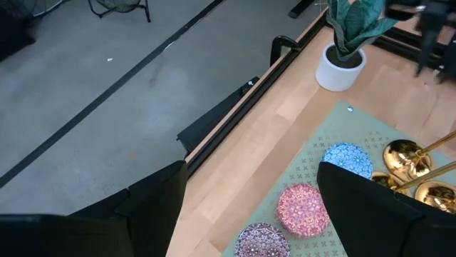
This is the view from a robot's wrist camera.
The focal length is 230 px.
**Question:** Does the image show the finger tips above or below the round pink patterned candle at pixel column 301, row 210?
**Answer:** above

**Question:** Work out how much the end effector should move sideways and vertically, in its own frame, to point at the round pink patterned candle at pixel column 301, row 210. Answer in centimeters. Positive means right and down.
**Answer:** [7.7, 13.2]

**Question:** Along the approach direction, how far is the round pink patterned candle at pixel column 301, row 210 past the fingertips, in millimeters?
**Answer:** 134

